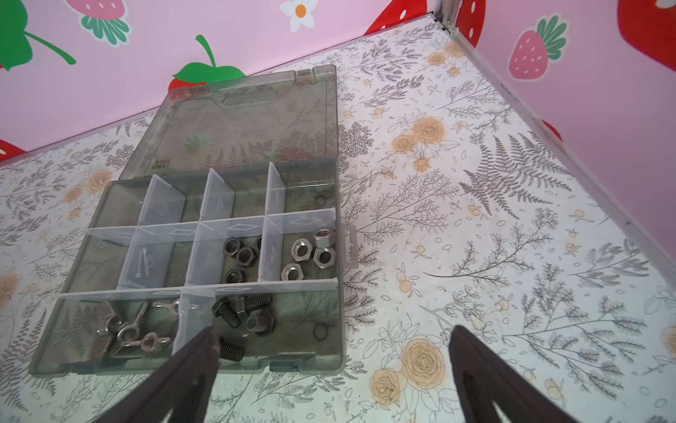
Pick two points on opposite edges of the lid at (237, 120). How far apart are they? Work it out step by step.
True size: about 30.3 cm
Edge pixels: (147, 130), (336, 111)
Apparent size = sqrt((336 - 147)^2 + (130 - 111)^2) = 190 px
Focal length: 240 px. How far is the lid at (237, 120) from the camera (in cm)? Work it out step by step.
Distance = focal length * true size / apparent size = 240 * 30.3 / 190 = 38.3 cm
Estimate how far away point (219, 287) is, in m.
0.222
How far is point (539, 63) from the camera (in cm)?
34.0
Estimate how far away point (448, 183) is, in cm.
29.7
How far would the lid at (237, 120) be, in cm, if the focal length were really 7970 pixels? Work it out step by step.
Distance = focal length * true size / apparent size = 7970 * 30.3 / 190 = 1271.0 cm
